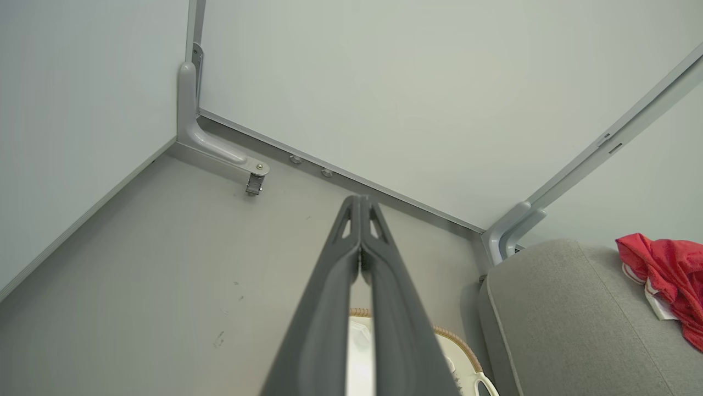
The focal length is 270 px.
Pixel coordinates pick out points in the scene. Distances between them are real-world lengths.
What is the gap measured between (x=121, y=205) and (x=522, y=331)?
815mm

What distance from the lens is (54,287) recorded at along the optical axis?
36.5cm

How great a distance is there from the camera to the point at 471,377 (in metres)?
0.440

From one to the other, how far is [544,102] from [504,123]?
0.313 feet

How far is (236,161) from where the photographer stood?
64.0cm

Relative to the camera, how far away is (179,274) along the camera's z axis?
1.539 feet

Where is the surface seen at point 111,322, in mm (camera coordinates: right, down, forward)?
(-353, 164, 377)

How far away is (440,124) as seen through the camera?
0.695 metres

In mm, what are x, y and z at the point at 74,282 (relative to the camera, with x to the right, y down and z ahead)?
(-416, 109, 381)

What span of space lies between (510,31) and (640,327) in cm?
59.0

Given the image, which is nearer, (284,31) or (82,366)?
(82,366)

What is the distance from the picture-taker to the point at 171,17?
17.09 inches

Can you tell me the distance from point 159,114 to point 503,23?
0.707m

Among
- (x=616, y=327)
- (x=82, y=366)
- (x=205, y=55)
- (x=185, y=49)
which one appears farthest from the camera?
(x=205, y=55)

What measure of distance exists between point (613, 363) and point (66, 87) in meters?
0.814

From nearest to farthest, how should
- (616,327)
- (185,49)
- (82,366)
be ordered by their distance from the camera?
(82,366) → (616,327) → (185,49)

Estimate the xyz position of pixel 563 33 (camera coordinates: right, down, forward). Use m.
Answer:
(0.436, -0.366, 0.532)

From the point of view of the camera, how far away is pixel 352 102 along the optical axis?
686mm

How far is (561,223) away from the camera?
866 millimetres

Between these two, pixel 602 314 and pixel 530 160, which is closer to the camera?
pixel 602 314

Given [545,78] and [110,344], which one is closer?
[110,344]

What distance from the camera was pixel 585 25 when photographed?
515mm

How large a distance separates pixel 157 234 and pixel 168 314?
15.9 centimetres
